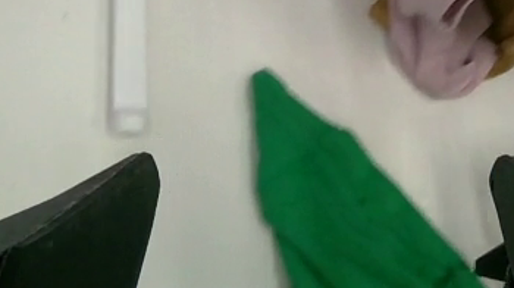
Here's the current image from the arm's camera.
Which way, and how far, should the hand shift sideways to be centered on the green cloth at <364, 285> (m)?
Right by 0.025 m.
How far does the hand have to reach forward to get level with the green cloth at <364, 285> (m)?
Approximately 0.115 m.
